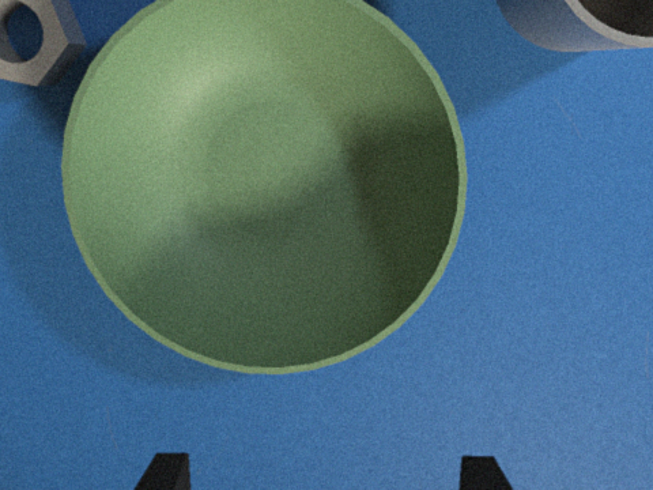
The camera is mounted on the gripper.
<question>What's the distance from my viewpoint to the bowl at (264, 178)?
[A] 505mm
[B] 296mm
[C] 173mm
[D] 861mm</question>
<answer>[B]</answer>
<question>How far into the scene is pixel (351, 189), counting from the camera?
[A] 162mm
[B] 296mm</question>
<answer>[B]</answer>
<question>Find the depth of pixel (338, 251).
[A] 173mm
[B] 300mm</question>
<answer>[B]</answer>
<question>Calculate the distance from pixel (199, 410) to the bowl at (264, 178).
[A] 123mm
[B] 63mm</question>
<answer>[A]</answer>
<question>Distance, pixel (12, 90) to pixel (381, 203)?
[A] 264mm
[B] 169mm</question>
<answer>[B]</answer>
